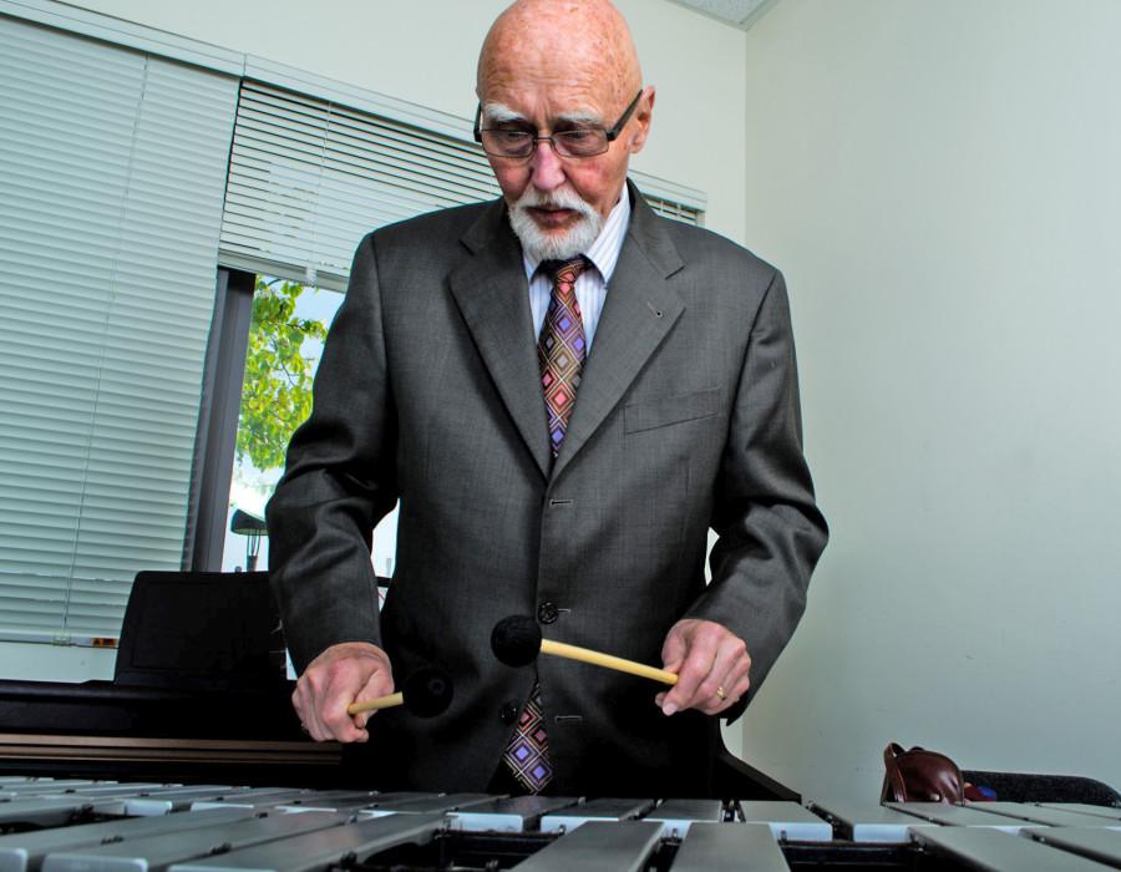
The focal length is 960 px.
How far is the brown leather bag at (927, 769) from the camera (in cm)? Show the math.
Opposite edges: (882, 782), (965, 781)
Real span ≈ 12.7 cm
Span in the image = √((965 - 882)² + (782 - 781)²) = 83 px
Depth = focal length · real span / span in the image = 960 · 12.7 / 83 = 146.9 cm
